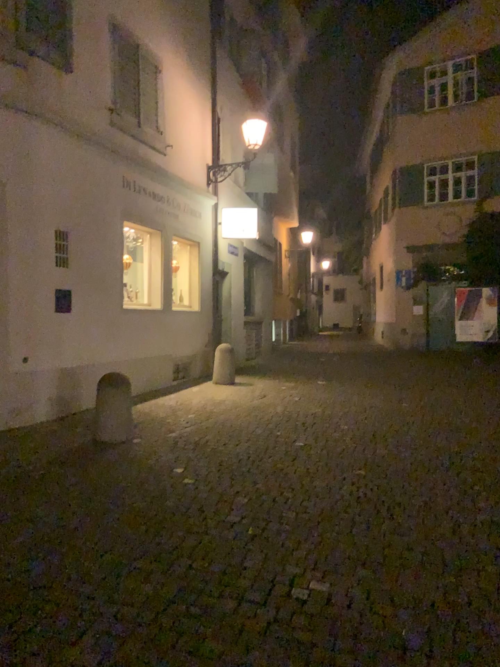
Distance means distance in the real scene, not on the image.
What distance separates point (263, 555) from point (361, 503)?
114cm

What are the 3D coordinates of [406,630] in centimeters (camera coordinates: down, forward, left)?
(141, 256, -73)

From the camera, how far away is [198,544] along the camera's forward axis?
3381 mm

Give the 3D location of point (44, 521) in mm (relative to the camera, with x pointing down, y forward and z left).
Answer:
(1279, 3641, 1344)

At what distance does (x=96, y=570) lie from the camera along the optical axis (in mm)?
3033

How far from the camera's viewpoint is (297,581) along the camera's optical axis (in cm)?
297

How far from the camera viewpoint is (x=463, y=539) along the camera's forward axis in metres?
3.54

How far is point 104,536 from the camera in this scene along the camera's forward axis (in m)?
3.46

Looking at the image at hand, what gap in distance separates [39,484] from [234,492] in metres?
1.50

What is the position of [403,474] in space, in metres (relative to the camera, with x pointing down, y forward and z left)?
(1.27, 4.77, -1.33)

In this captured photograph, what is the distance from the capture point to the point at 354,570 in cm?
311

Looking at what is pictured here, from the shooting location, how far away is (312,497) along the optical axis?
4.22 m

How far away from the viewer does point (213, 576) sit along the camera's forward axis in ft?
9.87

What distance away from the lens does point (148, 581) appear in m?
2.94
